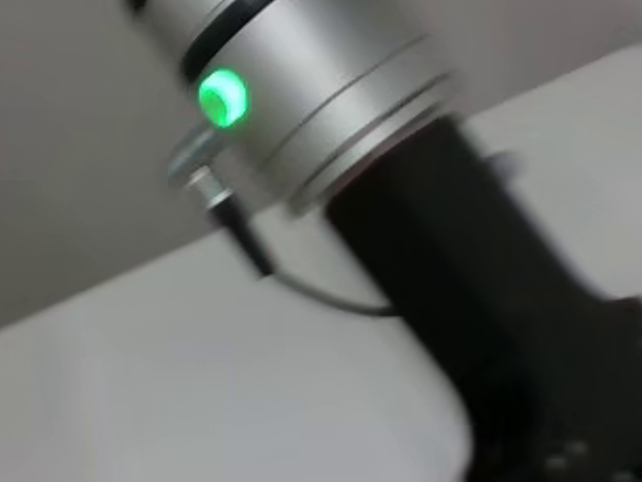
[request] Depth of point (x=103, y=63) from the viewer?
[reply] 1.181 m
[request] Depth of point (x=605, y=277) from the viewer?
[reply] 0.631 m
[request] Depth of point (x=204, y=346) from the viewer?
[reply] 0.690 m
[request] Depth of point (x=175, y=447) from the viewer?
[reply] 0.624 m
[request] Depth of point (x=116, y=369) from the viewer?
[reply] 0.701 m
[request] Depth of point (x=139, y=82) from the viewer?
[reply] 1.193 m
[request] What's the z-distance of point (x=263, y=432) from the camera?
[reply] 0.608 m
